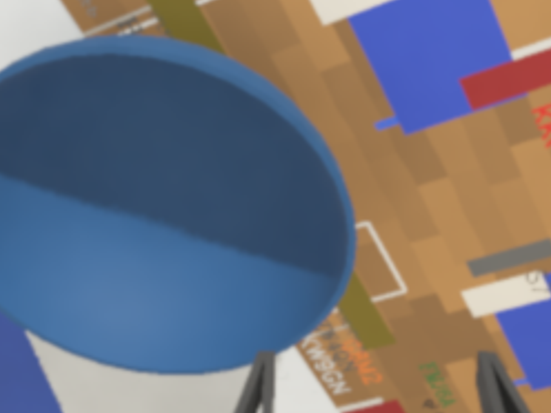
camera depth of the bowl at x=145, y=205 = 40.3 cm
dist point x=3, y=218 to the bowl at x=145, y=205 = 5.8 cm
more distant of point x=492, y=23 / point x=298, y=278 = Point x=298, y=278
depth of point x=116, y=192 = 40.0 cm
